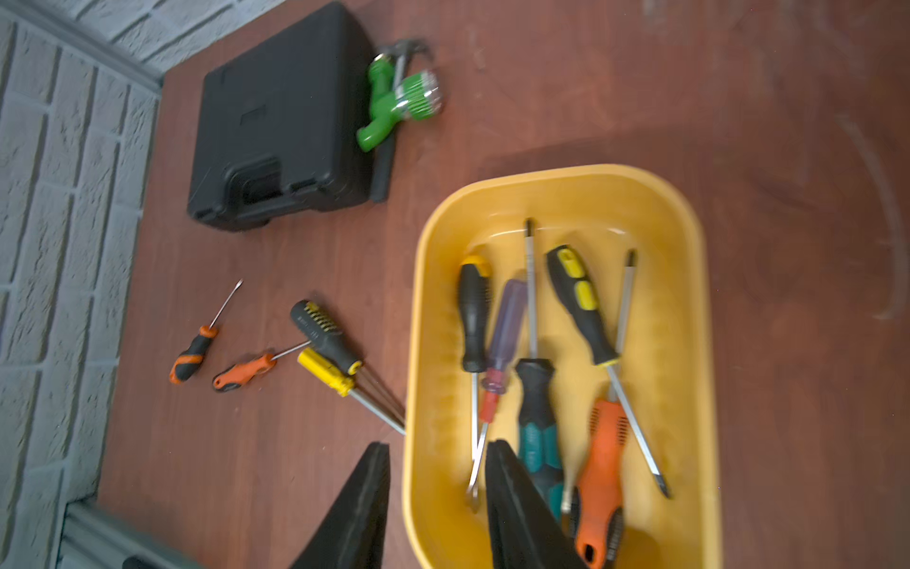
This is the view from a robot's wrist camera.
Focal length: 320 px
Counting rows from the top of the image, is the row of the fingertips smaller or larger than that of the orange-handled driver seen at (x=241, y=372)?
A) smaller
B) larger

B

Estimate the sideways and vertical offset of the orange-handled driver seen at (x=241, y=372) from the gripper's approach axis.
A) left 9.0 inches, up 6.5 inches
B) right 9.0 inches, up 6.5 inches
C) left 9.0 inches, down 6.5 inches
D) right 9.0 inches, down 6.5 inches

C

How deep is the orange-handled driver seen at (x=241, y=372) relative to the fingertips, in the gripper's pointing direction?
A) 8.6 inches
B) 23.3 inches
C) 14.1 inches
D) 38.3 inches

A

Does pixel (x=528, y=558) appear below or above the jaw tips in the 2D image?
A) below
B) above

A

